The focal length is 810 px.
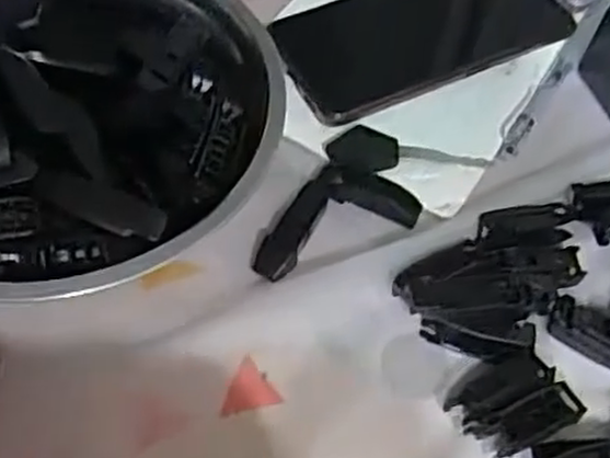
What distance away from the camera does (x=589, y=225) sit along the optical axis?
1.323ft

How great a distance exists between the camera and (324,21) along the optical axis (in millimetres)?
463

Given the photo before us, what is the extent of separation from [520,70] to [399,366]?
19.1cm

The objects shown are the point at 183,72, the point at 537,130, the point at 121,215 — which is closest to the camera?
the point at 121,215

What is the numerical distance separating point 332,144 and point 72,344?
0.16 m

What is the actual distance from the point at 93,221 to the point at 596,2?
1.057 feet

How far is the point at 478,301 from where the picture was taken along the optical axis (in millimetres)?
354

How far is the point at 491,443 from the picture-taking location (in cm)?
33.6

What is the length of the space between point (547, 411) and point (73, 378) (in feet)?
0.65

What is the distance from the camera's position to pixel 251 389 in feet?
1.14

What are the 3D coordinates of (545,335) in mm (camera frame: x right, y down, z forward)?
(110, 49, 369)

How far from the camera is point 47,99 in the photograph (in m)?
0.35

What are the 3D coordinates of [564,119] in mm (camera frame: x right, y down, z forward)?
(141, -59, 439)

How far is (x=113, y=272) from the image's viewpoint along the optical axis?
310 mm

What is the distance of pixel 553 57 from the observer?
45.6 centimetres

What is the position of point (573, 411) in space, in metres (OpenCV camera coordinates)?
(0.113, 0.077, 0.340)

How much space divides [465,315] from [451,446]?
0.06 m

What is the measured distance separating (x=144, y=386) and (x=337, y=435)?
8.4cm

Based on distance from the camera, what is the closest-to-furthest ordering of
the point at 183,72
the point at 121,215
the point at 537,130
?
the point at 121,215
the point at 183,72
the point at 537,130

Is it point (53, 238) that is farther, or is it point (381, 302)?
point (381, 302)

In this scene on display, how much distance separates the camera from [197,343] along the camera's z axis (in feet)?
1.14

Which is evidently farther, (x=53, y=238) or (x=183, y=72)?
(x=183, y=72)
